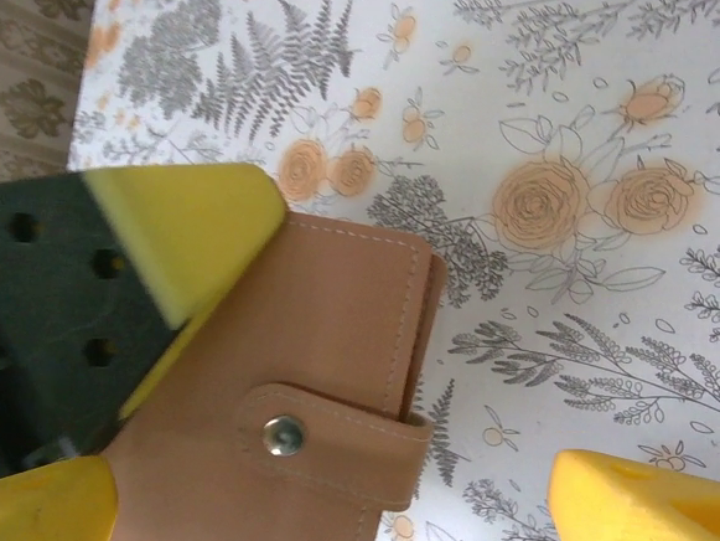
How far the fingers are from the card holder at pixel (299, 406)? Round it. approx. 2 cm
